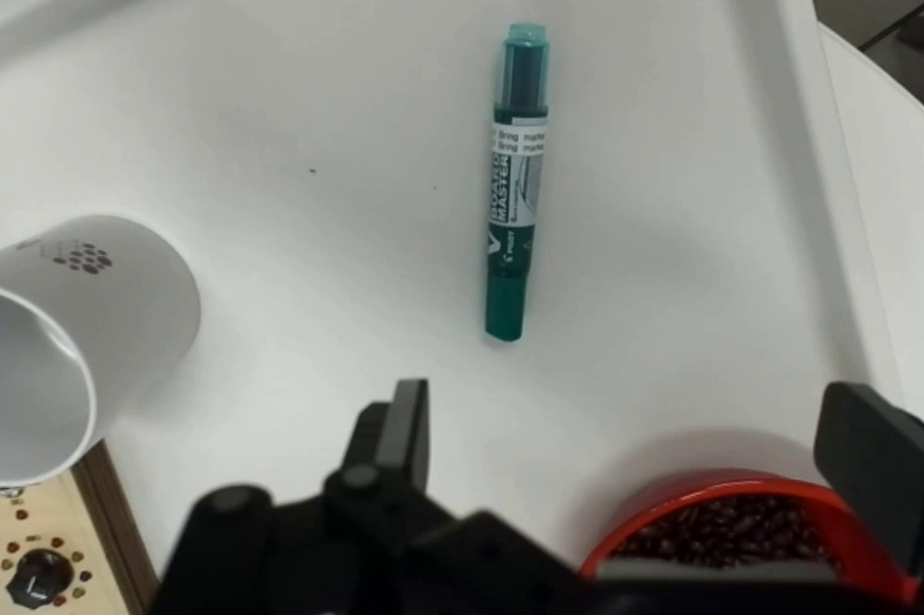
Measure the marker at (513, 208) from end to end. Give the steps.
True size ~ 13.6 cm
Edges: (504, 340), (527, 24)
Size in the image = sqrt((527 - 504)**2 + (340 - 24)**2) = 317 px
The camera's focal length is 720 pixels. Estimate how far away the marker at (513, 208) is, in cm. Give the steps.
Distance = focal length * true size / size in the image = 720 * 13.6 / 317 = 30.9 cm
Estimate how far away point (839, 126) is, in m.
0.296
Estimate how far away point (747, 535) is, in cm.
34.4
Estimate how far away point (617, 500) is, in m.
0.378
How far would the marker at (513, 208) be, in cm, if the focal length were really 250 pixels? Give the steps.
Distance = focal length * true size / size in the image = 250 * 13.6 / 317 = 10.7 cm
